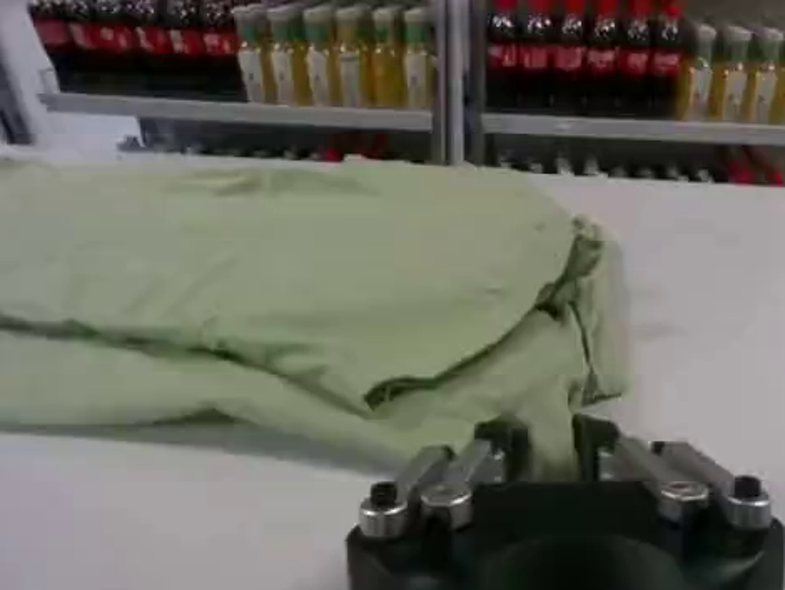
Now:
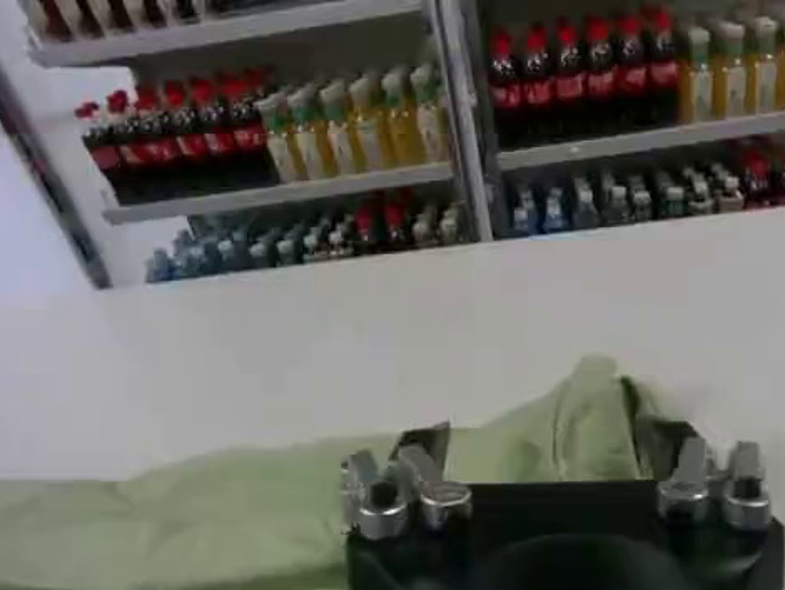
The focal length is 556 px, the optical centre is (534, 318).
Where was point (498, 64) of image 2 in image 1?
[498, 20]
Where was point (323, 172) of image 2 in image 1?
[294, 98]
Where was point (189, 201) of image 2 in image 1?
[141, 101]
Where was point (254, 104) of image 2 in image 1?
[230, 10]
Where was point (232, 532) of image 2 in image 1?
[53, 387]
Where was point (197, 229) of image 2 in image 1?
[148, 138]
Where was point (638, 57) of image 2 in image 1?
[643, 42]
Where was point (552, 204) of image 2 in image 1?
hidden
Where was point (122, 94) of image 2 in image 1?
out of view
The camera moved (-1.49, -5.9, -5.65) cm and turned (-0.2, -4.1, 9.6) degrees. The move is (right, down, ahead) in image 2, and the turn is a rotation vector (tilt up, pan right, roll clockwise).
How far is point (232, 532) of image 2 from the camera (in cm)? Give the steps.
In image 1: (53, 387)
Lens distortion: small
With the camera's turn undone = (53, 387) rotated by (0.2, 4.1, -9.6) degrees = (135, 453)
Disparity in x = 135 − 232 = -97 px
Pixels from centre = 135 − 534 = -399 px
Depth = (focal length × move right − pixels from centre × move ahead) ÷ disparity = (556 × (-1.49) − (-399) × (-5.65)) ÷ (-97) = (-828.44 − 2254.35) ÷ (-97) = -3082.79 ÷ (-97) = 31.8 cm
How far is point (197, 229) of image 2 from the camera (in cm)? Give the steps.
In image 1: (148, 138)
Lens distortion: small
With the camera's turn undone = (148, 138) rotated by (0.2, 4.1, -9.6) degrees = (181, 205)
Disparity in y = 205 − 229 = -24 px
Pixels from centre = 205 − 318 = -113 px
Depth = (focal length × move down − pixels from centre × move ahead) ÷ disparity = (556 × (-5.9) − (-113) × (-5.65)) ÷ (-24) = (-3280.4 − 638.45) ÷ (-24) = -3918.85 ÷ (-24) = 163.3 cm
